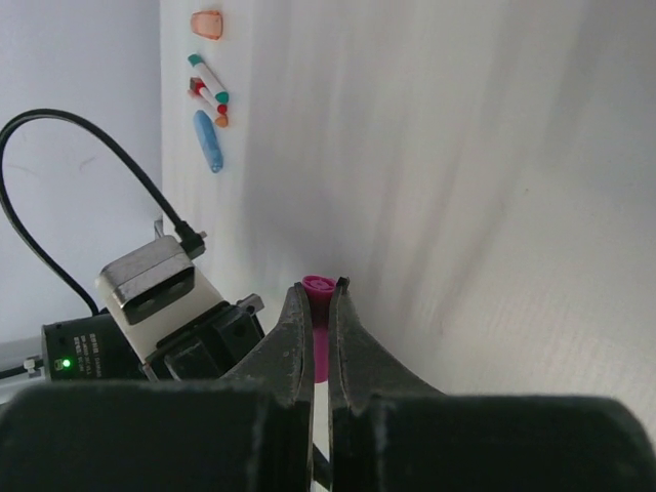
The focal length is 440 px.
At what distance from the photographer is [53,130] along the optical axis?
0.726 meters

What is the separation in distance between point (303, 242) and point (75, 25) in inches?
23.98

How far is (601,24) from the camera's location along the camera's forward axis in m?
0.142

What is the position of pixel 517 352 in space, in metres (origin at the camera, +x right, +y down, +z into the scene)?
(0.079, 0.044, 0.184)

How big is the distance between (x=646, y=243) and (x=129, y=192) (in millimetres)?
843

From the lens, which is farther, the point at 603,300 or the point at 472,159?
the point at 472,159

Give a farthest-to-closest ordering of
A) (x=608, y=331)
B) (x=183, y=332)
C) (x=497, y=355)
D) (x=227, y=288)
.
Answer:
1. (x=227, y=288)
2. (x=183, y=332)
3. (x=497, y=355)
4. (x=608, y=331)

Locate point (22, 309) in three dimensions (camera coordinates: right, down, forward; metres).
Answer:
(-0.576, 0.119, 0.823)

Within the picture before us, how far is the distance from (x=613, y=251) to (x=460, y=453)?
145mm

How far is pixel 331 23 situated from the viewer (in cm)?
27.6

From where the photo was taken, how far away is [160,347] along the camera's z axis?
0.252 metres

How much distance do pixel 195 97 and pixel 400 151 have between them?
374 millimetres

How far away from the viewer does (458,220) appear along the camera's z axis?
20.4 cm

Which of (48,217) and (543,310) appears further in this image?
(48,217)

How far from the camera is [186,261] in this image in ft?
0.760

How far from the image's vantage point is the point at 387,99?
23.7 cm

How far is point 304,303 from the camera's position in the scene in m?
0.124
